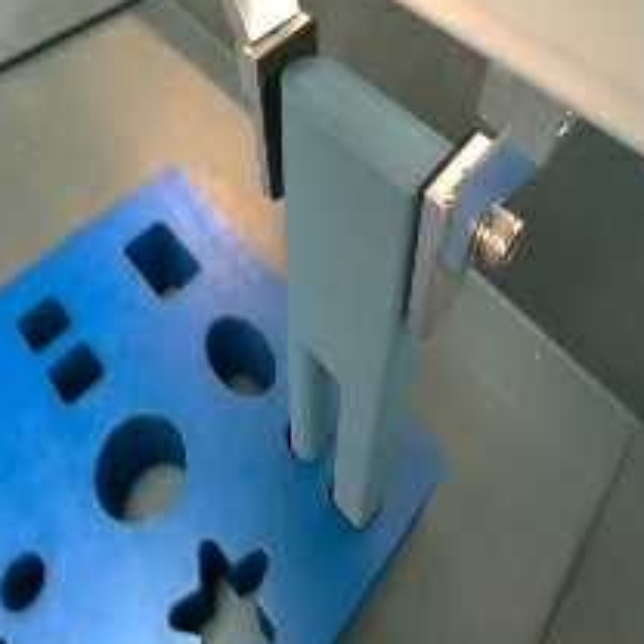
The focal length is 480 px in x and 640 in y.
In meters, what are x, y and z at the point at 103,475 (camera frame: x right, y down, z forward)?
(-0.110, 0.058, 0.242)

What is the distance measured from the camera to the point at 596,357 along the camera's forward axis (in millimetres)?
332

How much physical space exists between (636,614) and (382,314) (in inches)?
8.08

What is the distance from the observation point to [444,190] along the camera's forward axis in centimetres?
10.7

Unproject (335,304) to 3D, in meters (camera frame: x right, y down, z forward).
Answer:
(0.004, -0.004, 0.149)

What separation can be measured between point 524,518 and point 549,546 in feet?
0.058

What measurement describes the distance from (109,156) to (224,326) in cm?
19.7

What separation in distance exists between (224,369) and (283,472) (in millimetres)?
88

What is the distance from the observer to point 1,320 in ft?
0.873

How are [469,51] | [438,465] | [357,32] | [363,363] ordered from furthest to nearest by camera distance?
[357,32] → [469,51] → [438,465] → [363,363]

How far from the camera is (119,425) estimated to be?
0.245m

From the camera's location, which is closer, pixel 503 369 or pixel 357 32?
pixel 503 369

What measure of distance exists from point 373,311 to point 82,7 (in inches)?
18.73

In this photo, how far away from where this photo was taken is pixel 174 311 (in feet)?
0.908

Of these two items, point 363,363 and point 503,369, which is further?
point 503,369

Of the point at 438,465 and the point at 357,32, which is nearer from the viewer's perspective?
the point at 438,465

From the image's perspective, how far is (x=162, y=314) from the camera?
10.85 inches

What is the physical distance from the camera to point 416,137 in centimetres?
11.7

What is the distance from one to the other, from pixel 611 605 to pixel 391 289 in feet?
0.697

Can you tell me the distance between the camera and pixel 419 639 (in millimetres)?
255

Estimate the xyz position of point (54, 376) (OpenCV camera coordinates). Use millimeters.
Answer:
(-143, 22, 258)

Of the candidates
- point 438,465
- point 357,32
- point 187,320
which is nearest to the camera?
point 438,465

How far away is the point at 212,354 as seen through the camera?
287 millimetres
